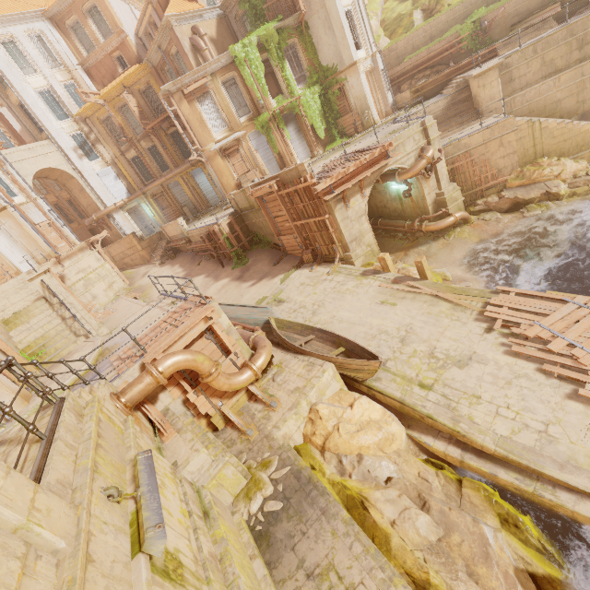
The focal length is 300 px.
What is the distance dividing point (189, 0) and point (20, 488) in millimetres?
31881

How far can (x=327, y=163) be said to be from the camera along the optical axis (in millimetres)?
18125

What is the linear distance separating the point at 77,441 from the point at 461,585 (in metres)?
7.12

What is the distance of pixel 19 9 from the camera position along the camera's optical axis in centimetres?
2497

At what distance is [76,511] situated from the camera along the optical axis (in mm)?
3139

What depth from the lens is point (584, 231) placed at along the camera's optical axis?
1390 cm

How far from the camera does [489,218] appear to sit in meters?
17.2

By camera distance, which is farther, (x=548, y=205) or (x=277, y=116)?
(x=277, y=116)

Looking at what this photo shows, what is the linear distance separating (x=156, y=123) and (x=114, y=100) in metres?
5.06

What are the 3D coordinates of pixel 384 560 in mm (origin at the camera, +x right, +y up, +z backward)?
(1615, -4779, -5301)

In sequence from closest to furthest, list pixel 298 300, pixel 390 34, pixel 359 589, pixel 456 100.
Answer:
pixel 359 589 → pixel 298 300 → pixel 456 100 → pixel 390 34

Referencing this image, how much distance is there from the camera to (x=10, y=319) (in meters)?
13.3

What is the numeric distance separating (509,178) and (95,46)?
36455 mm

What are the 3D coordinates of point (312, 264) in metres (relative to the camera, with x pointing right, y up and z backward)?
(1.01, 1.82, -17.41)

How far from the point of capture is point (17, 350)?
430 inches

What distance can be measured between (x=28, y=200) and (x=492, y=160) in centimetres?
3401

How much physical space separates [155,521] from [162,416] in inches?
201

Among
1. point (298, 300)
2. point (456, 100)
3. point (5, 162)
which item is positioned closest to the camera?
point (298, 300)

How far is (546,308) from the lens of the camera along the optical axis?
9.76 metres

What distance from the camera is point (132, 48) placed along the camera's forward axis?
27078 millimetres

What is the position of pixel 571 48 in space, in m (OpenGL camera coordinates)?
(14.99, 13.39, -16.02)

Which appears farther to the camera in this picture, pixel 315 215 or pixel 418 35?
pixel 418 35
